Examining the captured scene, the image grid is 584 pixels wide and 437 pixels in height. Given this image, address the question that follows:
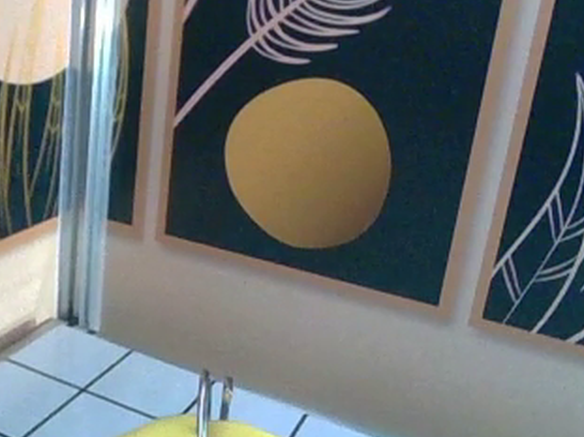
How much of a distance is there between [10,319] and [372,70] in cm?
47.1

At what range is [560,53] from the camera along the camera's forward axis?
0.672 metres

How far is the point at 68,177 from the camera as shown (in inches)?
32.71

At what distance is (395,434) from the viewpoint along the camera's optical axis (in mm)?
820

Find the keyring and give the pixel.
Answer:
(203, 434)

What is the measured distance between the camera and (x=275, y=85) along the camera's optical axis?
2.493 ft

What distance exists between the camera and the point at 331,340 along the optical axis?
81.6cm

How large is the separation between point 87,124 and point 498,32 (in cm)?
43.5

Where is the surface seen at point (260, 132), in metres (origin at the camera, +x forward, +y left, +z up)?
(0.778, 0.034, 0.091)

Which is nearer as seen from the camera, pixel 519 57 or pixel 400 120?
pixel 519 57

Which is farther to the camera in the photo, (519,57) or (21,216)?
(21,216)

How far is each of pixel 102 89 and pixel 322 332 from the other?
359mm

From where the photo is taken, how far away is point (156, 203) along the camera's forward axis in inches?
33.14

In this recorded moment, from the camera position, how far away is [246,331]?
845 mm

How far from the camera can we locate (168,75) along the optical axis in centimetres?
79.3

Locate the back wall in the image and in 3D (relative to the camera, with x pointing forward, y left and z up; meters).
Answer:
(436, 374), at (0.787, -0.144, -0.157)

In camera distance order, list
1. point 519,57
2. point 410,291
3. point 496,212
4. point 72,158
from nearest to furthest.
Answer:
1. point 519,57
2. point 496,212
3. point 410,291
4. point 72,158

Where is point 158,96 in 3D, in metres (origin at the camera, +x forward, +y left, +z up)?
(0.804, 0.147, 0.135)

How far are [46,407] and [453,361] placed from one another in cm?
40.3
